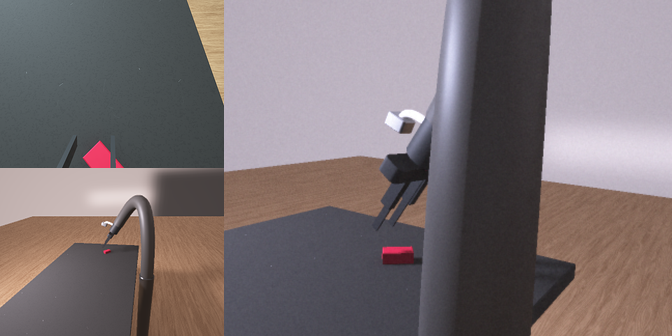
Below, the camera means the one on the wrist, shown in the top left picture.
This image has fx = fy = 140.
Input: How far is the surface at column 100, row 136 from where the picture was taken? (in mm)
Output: Approximately 215 mm
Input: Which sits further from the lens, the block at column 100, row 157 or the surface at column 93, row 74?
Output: The surface at column 93, row 74
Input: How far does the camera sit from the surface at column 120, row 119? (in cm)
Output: Approximately 22.4 cm
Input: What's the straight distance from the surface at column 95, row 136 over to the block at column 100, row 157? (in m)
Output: Approximately 0.035 m
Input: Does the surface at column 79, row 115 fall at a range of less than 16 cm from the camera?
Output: No
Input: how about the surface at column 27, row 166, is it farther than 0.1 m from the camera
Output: Yes
